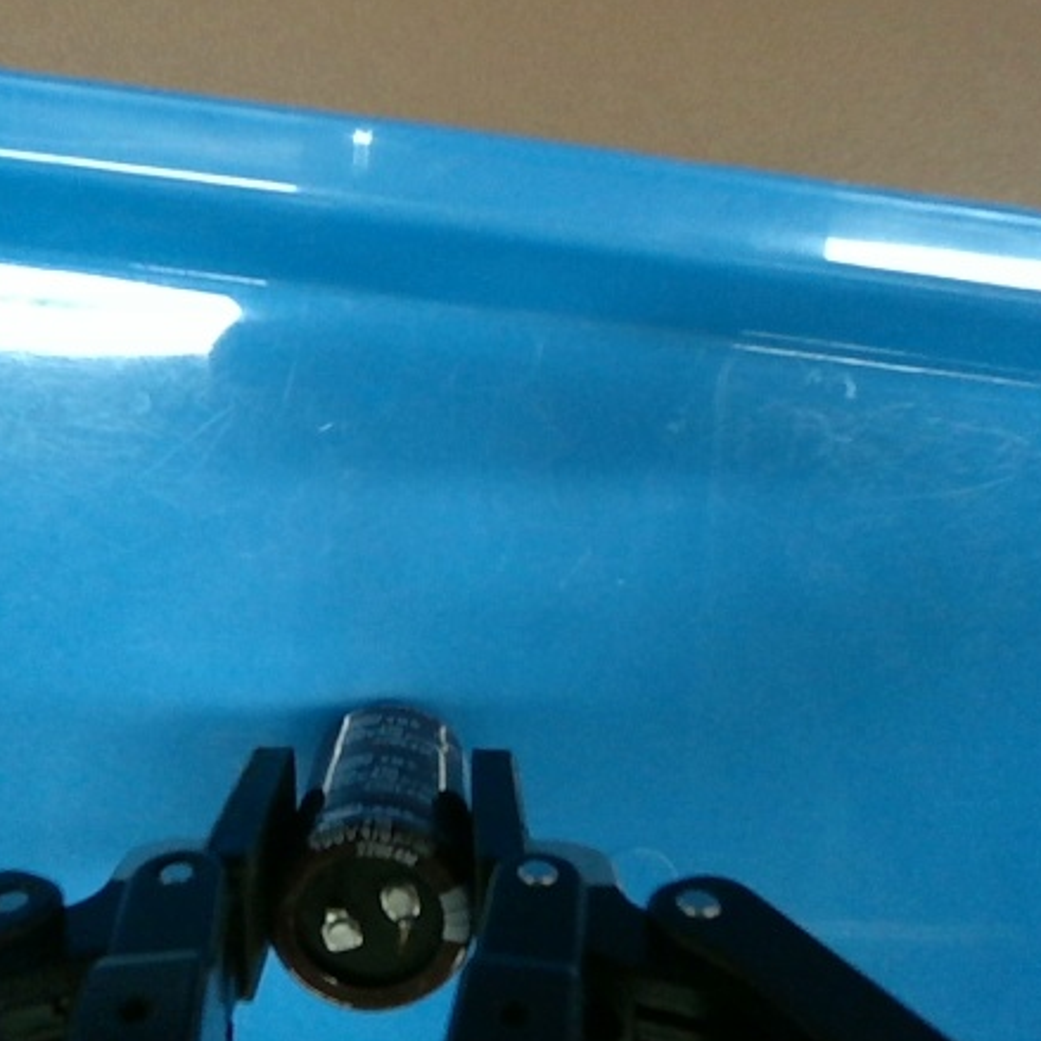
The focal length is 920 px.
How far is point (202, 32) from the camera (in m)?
0.158
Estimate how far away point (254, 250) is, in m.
0.153
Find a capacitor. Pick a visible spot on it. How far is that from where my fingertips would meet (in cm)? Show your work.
Where the fingertips would meet: at (379, 836), depth: about 16.4 cm
Capacitor: at (385, 861), depth: about 12.9 cm
Ahead = object depth - fingertip depth = 12.9 - 16.4 = -3.5 cm
Right of the fingertips: about 0.3 cm
Down from the fingertips: about -1.0 cm
Straight-line distance = sqrt(ahead^2 + right^2 + down^2) = sqrt((-3.5)^2 + 0.3^2 + (-1.0)^2) = 3.7 cm
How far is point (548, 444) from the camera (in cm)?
17.0
